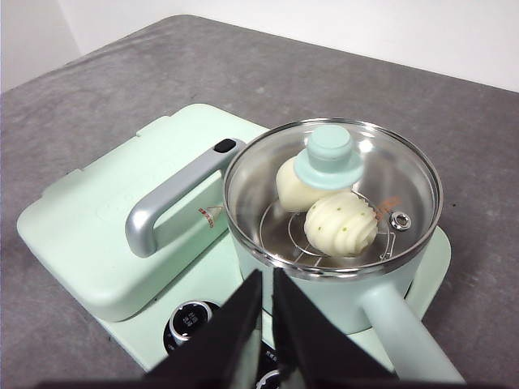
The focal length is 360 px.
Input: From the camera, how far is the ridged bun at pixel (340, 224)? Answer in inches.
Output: 10.7 inches
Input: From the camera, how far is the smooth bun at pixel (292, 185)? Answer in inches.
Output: 12.1 inches
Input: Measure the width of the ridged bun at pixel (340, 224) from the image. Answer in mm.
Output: 54 millimetres
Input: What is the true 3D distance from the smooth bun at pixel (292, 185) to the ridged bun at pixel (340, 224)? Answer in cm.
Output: 5.8 centimetres
